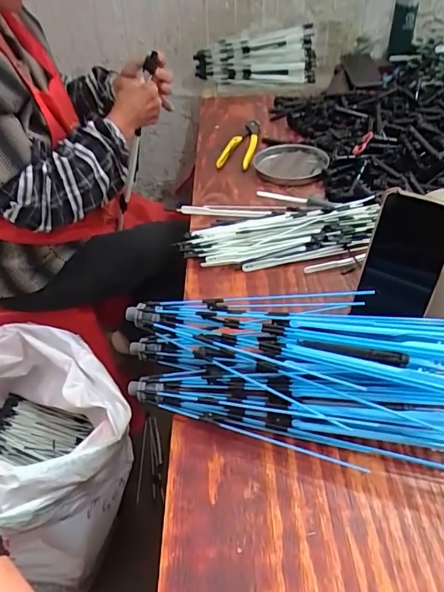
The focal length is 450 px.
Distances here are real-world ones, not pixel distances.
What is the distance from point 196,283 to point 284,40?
928 mm

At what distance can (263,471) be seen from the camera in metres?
0.399

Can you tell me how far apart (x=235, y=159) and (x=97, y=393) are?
20.05 inches

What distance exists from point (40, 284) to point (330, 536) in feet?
2.258

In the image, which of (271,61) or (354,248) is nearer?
(354,248)

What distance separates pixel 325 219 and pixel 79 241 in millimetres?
511

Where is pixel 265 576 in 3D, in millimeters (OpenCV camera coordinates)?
(33, 211, 339)

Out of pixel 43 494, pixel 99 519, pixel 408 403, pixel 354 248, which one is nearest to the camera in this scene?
pixel 408 403

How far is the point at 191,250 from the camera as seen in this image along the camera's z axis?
61.2cm

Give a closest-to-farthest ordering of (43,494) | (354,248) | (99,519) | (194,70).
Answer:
1. (354,248)
2. (43,494)
3. (99,519)
4. (194,70)

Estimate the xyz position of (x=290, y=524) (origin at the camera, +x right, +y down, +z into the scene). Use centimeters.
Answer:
(5.6, 18.5, 36.4)

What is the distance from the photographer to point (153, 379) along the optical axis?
0.440 meters

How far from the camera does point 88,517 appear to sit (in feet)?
2.642

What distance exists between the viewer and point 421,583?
0.332 m

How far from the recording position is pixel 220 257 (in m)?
0.605

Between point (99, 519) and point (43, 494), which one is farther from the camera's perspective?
point (99, 519)

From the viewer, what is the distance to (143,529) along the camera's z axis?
3.552 feet

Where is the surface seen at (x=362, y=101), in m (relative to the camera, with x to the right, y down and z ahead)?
(0.317, -0.438, 1.014)

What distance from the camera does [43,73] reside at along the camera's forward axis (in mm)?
766

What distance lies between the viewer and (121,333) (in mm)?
1099

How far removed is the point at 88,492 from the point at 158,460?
17.72 inches

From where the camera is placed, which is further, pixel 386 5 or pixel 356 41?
pixel 356 41

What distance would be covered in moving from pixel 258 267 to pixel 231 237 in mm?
55
